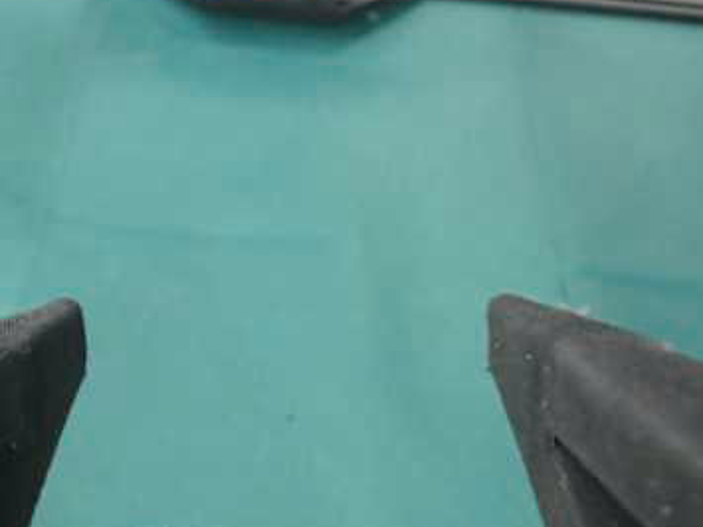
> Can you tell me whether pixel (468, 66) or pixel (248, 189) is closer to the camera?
Pixel (248, 189).
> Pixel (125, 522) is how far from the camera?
43.8 centimeters.
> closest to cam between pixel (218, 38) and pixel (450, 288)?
Pixel (450, 288).
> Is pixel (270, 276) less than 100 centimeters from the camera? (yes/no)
Yes.
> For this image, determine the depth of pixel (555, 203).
62.2 centimeters.
